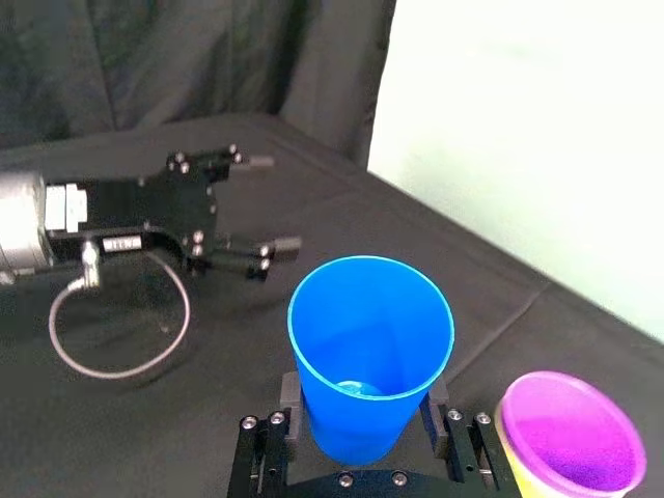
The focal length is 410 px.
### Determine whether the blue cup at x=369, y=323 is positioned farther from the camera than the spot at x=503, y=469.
Yep.

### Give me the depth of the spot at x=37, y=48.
Roughly 52.9 centimetres.

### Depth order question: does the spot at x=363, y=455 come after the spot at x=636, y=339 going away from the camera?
Nope.

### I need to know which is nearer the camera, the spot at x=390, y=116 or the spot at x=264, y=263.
The spot at x=264, y=263.

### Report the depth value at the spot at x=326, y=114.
Roughly 82.4 centimetres.

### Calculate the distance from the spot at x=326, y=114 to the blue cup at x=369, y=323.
Roughly 71.7 centimetres.

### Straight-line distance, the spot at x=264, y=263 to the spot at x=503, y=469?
Roughly 17.9 centimetres.

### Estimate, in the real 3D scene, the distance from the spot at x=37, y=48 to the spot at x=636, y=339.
Roughly 77.4 centimetres.

